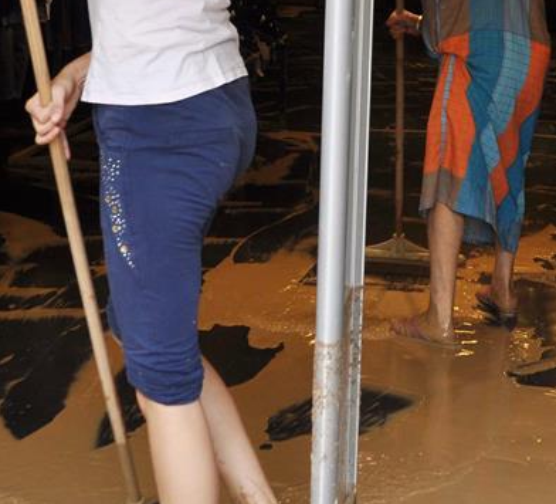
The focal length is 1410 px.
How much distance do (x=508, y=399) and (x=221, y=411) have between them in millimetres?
1540

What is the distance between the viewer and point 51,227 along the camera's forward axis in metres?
5.92

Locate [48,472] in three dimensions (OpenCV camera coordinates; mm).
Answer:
(-552, 529, 3445)

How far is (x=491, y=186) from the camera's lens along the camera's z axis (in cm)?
447

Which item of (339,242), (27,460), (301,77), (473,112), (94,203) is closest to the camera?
(339,242)

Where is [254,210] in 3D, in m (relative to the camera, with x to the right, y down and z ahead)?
(-0.10, -0.19, 6.30)

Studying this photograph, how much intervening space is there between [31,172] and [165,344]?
4.63 meters

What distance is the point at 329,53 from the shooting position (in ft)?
7.38

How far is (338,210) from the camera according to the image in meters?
2.30

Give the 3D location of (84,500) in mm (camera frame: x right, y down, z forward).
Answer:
(-445, 570, 3284)

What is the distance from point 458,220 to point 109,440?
1.44 m

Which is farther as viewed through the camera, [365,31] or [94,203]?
[94,203]

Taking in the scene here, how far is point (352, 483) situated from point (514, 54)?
2.14 meters

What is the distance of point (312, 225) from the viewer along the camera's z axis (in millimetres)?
6048

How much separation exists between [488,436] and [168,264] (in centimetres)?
160

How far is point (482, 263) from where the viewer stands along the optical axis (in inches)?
220

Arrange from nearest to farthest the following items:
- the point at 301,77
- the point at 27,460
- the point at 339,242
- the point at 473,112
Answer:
the point at 339,242
the point at 27,460
the point at 473,112
the point at 301,77

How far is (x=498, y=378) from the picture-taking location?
167 inches

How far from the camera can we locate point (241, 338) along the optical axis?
4519mm

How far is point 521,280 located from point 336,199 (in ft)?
10.4

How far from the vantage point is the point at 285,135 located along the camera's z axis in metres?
8.21

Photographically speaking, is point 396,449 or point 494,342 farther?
point 494,342

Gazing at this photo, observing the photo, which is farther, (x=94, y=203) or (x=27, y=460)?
(x=94, y=203)
